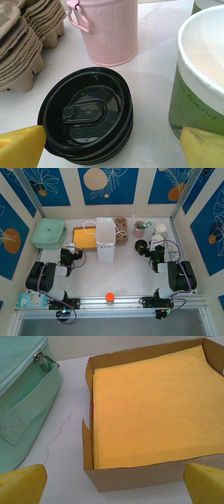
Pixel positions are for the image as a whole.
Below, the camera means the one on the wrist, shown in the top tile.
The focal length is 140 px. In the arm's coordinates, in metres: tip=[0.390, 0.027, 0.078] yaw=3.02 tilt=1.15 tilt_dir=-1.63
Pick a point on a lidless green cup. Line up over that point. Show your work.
Lidless green cup: at (196, 87)
Spot straight below the gripper: (116, 140)
Offset right in the picture ≈ 0.045 m
Offset up in the picture ≈ 0.008 m
Picture right, in the arm's axes = (cos(yaw), sin(yaw)) = (cos(3.02), sin(3.02)) = (-0.993, 0.121)
Picture up, in the arm's axes = (-sin(yaw), cos(yaw)) = (-0.121, -0.993)
Move = offset right · picture right + offset up · picture up = 0.045 · (-0.993, 0.121) + 0.008 · (-0.121, -0.993) = (-0.046, -0.002) m
Goal = tip + move = (0.390, 0.027) + (-0.046, -0.002) = (0.344, 0.025) m
Length of the move = √((-0.046)² + (-0.002)²) = 0.046 m
Already lined up (within 0.02 m)? 0.046 ≥ 0.02, so no
